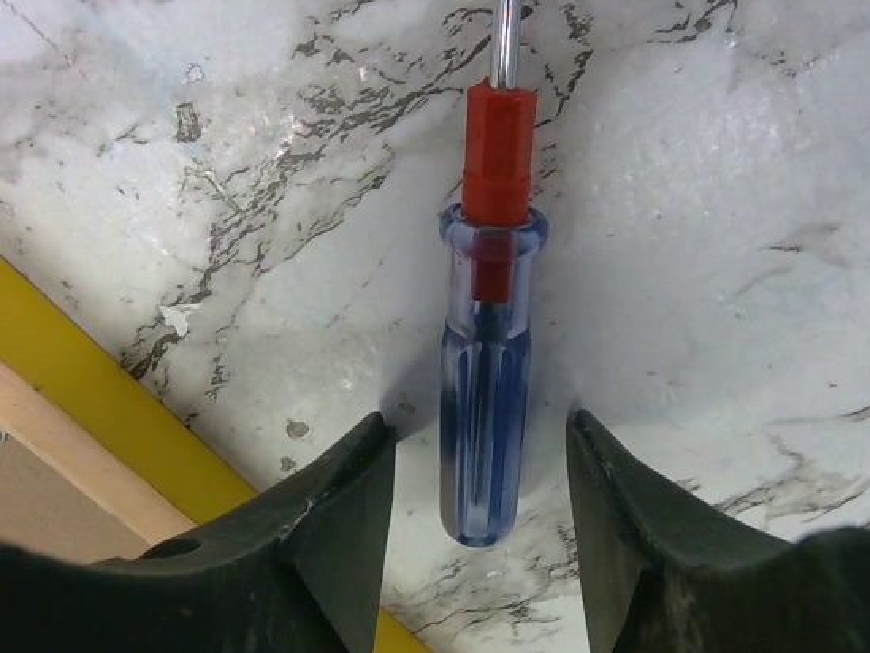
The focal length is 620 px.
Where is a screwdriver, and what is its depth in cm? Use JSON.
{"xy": [495, 233], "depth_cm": 11.4}
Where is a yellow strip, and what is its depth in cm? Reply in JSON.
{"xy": [43, 347], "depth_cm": 13.0}
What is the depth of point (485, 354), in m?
0.126
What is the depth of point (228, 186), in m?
0.124
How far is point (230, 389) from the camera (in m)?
0.148
